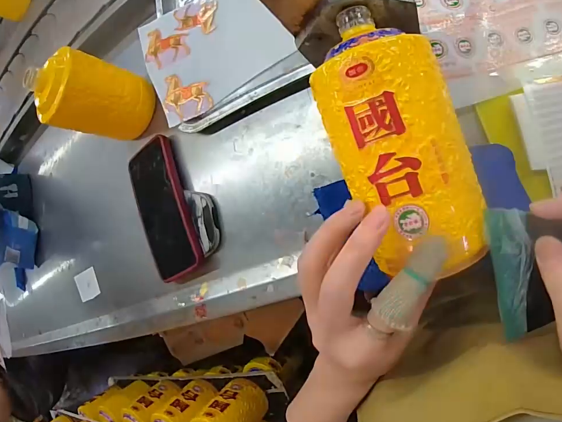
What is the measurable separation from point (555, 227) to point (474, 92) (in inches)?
6.21

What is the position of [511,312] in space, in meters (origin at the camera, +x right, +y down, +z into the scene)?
(0.142, 0.068, 0.185)

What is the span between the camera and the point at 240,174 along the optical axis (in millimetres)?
391

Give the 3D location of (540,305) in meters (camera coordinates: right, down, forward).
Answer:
(0.160, 0.064, 0.176)

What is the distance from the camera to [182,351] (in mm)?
757

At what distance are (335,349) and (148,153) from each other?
34.1 centimetres

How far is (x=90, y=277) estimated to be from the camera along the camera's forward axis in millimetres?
536

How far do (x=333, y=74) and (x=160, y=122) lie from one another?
31.7 centimetres

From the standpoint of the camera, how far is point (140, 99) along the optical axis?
417 mm

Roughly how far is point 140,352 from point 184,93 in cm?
98.8

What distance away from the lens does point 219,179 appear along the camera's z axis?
40.6 cm

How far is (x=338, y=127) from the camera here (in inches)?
8.33

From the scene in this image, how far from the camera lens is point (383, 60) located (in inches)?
7.24

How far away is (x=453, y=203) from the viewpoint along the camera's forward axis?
0.626 feet

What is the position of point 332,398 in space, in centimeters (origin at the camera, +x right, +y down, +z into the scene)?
(3.4, 16.1, 27.5)

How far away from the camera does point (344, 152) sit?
21.9cm
